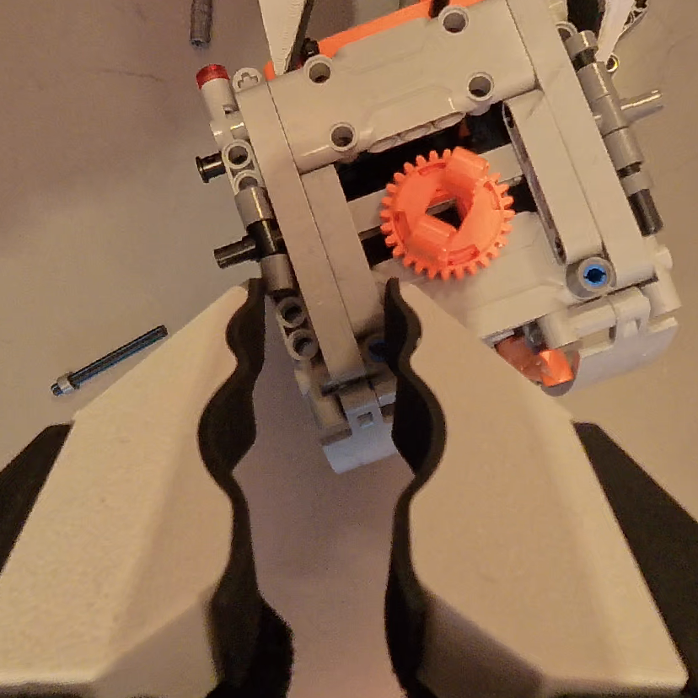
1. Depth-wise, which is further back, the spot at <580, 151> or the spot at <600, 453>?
The spot at <580, 151>
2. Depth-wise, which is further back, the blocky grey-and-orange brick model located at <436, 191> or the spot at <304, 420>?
The spot at <304, 420>
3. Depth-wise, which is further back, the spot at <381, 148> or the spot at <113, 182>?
The spot at <113, 182>
